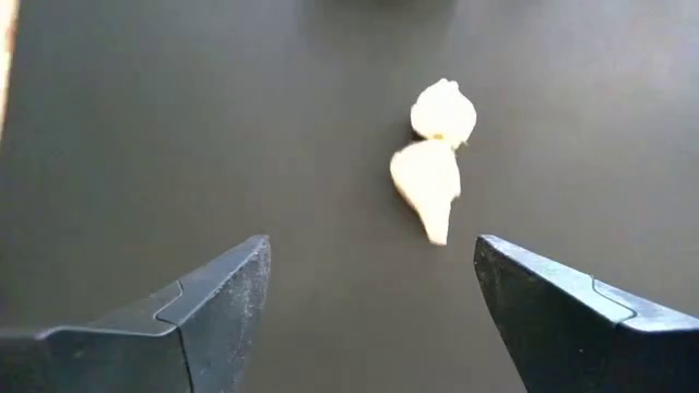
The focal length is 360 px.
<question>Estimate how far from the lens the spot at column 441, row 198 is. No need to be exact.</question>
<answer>9 in</answer>
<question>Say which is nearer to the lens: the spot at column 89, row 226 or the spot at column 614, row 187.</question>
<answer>the spot at column 89, row 226</answer>
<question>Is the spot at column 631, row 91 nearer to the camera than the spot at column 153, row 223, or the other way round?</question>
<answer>the spot at column 153, row 223</answer>
